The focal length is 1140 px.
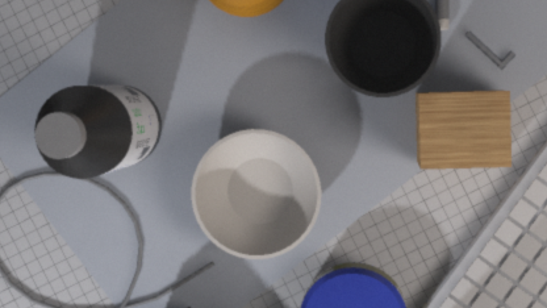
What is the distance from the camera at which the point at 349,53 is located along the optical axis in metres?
0.884

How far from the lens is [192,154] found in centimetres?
91.4

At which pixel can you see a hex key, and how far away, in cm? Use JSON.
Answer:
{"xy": [489, 51], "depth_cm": 88.3}

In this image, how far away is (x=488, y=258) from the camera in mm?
880

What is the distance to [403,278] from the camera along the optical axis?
0.905m

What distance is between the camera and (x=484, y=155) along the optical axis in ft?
2.665

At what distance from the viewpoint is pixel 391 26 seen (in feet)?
2.918
